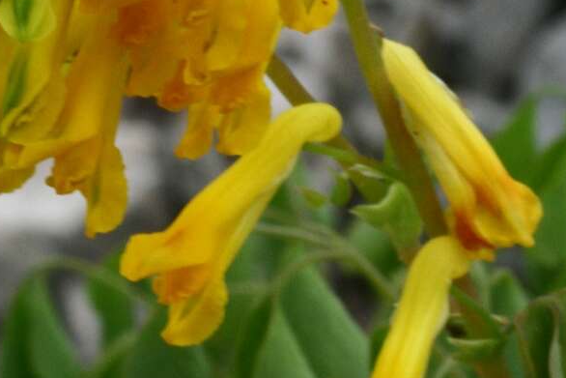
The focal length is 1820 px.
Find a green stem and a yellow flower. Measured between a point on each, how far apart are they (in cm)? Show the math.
Green stem: pixel (385, 93), depth ≈ 12.5 cm
Yellow flower: pixel (220, 227), depth ≈ 12.3 cm
Difference across the image ≈ 1.5 cm
Depth difference = 12.5 - 12.3 = 0.2 cm
Distance = √(difference across the image² + depth difference²) = √(1.5² + 0.2²) = 1.5 cm
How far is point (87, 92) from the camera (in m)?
0.125
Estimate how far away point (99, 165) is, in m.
0.127
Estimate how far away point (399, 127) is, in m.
0.126
